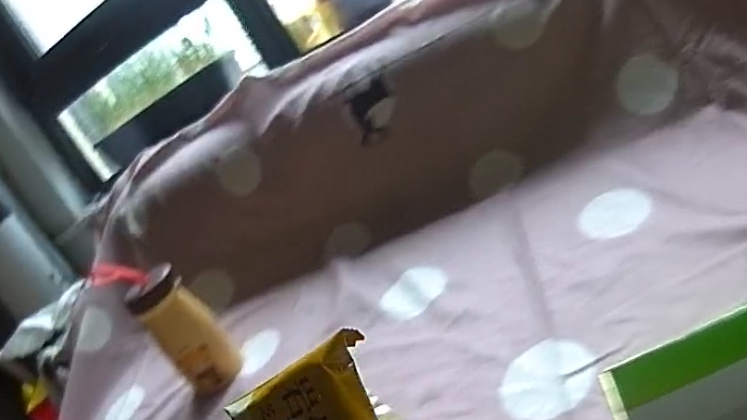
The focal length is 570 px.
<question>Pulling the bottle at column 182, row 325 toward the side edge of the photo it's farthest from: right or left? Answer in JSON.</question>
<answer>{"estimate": "right"}</answer>
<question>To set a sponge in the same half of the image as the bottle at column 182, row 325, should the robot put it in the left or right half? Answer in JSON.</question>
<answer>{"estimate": "left"}</answer>
